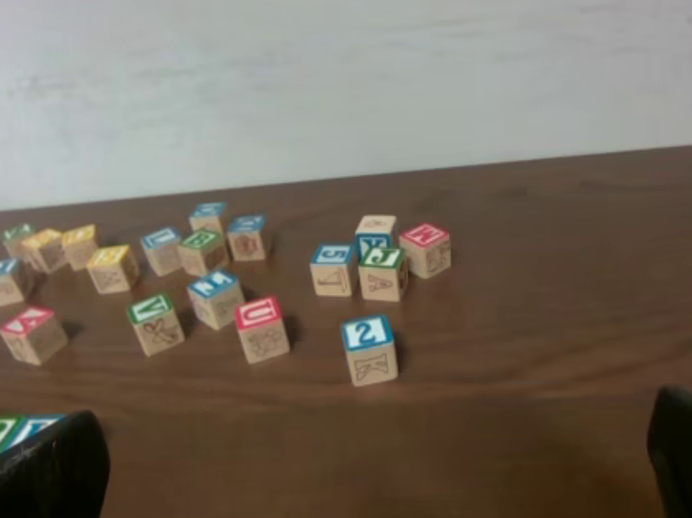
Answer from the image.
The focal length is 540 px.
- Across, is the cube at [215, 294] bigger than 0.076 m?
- nope
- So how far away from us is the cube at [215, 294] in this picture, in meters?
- roughly 0.392 m
